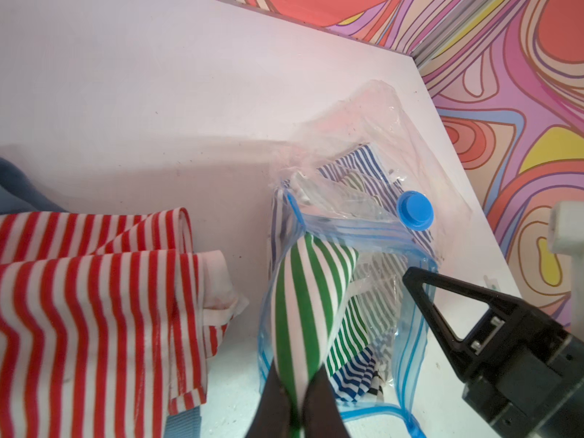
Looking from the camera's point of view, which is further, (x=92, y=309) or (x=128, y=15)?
(x=128, y=15)

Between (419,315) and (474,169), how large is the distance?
51.1cm

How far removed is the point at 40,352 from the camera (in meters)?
0.125

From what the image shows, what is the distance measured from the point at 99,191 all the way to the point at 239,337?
6.37 inches

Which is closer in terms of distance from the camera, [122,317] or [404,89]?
[122,317]

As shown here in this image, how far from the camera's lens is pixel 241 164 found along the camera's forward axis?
267 millimetres

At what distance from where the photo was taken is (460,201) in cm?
47.9

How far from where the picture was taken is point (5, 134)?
0.588 ft

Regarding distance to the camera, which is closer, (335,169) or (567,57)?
(335,169)

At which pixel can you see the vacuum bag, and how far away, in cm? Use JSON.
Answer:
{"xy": [364, 128], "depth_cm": 39.9}

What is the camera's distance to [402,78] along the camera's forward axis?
0.523 meters

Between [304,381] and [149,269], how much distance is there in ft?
0.359

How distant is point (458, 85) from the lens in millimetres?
569

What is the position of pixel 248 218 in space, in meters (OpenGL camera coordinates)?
(-0.045, 0.001, -0.252)

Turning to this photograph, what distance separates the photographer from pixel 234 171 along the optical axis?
0.261 metres

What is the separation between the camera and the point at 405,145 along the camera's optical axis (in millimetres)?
444

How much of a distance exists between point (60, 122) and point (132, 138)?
0.050 metres

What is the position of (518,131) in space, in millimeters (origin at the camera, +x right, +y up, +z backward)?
(463, 168, -495)
